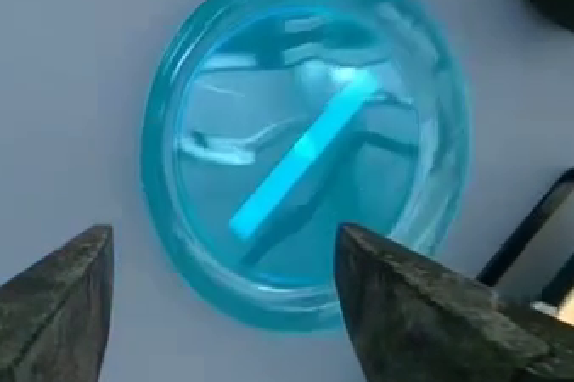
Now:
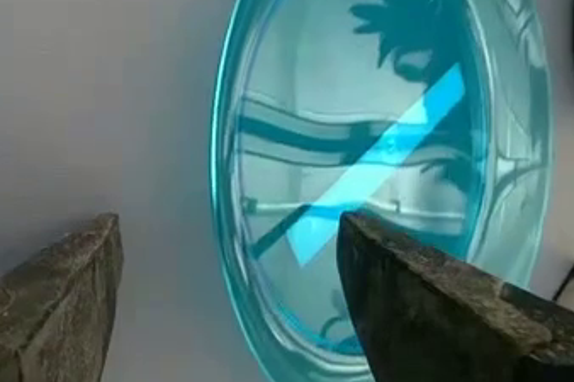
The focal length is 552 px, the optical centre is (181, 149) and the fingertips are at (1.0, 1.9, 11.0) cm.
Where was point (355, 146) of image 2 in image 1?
[284, 144]
